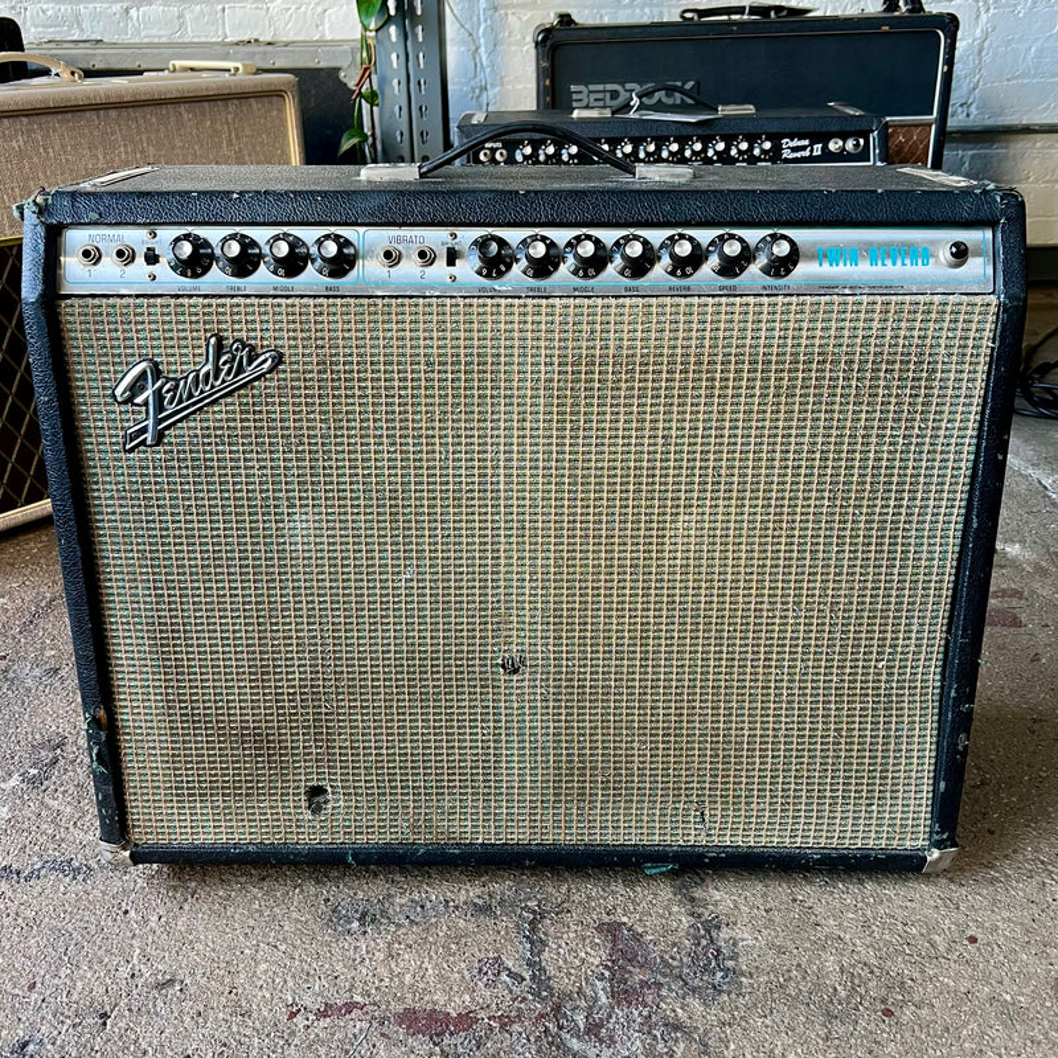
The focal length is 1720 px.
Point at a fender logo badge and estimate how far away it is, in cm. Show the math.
Position in the image: (188, 386)
Edge pixels: (124, 431), (278, 349)
Size in the image = √((278 − 124)² + (431 − 349)²) = 174 px
True size ≈ 12.0 cm
Depth = focal length × true size / size in the image = 1720 × 12.0 / 174 = 118.6 cm
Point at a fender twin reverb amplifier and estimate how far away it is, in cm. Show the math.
Position in the image: (524, 504)
Edge pixels: (56, 496), (992, 512)
Size in the image = √((992 − 56)² + (512 − 496)²) = 936 px
True size ≈ 66.2 cm
Depth = focal length × true size / size in the image = 1720 × 66.2 / 936 = 121.6 cm
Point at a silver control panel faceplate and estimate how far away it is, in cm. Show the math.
Position in the image: (455, 267)
Edge pixels: (58, 267), (991, 261)
Size in the image = √((991 − 58)² + (267 − 261)²) = 933 px
True size ≈ 63.5 cm
Depth = focal length × true size / size in the image = 1720 × 63.5 / 933 = 117.1 cm
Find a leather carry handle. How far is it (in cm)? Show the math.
Position in the image: (525, 130)
Edge pixels: (419, 164), (628, 162)
Size in the image = √((628 − 419)² + (164 − 162)²) = 209 px
True size ≈ 14.8 cm
Depth = focal length × true size / size in the image = 1720 × 14.8 / 209 = 121.8 cm
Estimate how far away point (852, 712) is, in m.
1.263
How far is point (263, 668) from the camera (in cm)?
126.0
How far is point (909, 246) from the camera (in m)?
1.169
